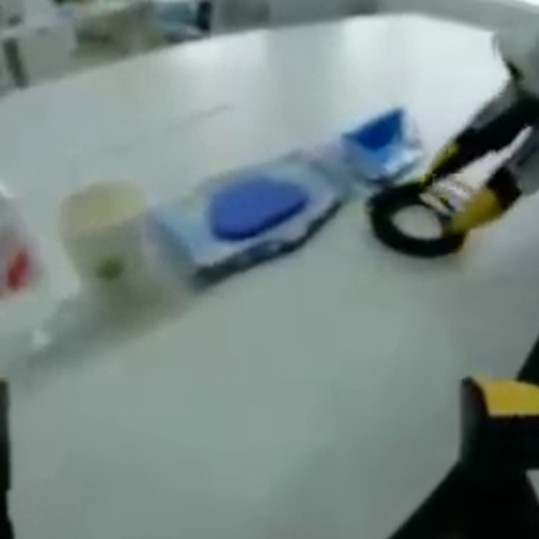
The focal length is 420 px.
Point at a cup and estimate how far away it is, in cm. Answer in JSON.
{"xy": [103, 216], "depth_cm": 30.5}
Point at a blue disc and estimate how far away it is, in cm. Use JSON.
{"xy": [257, 202], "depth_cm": 42.2}
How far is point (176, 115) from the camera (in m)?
0.687
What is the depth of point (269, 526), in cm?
17.6
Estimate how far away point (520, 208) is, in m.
0.394
